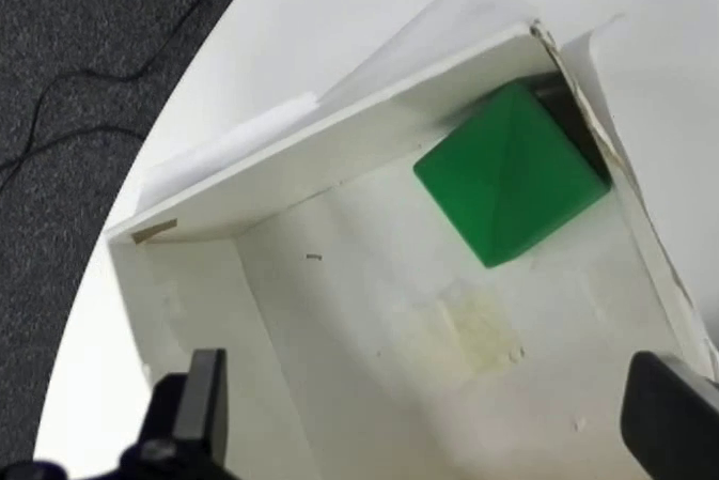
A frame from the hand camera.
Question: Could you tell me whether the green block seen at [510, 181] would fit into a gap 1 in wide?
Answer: no

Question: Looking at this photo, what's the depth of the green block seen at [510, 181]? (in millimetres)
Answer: 263 mm

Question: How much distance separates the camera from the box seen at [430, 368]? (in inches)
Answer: 13.2 in

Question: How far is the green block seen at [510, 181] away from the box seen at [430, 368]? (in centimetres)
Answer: 10.6 cm

